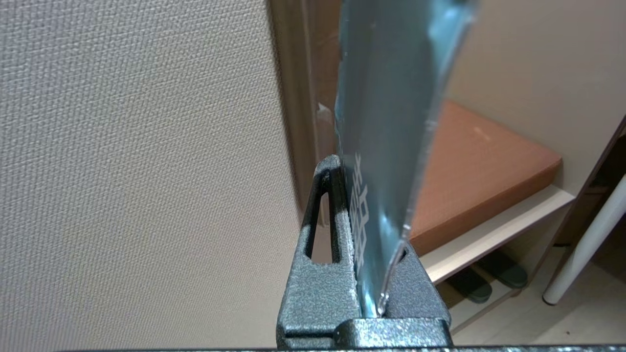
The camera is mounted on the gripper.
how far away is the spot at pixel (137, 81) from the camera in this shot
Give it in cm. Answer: About 11.6 centimetres.
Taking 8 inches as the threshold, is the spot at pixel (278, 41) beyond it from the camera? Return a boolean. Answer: False
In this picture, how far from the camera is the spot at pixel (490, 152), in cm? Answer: About 77.0 centimetres.
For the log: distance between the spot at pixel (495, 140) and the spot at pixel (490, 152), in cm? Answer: About 5.7 centimetres.
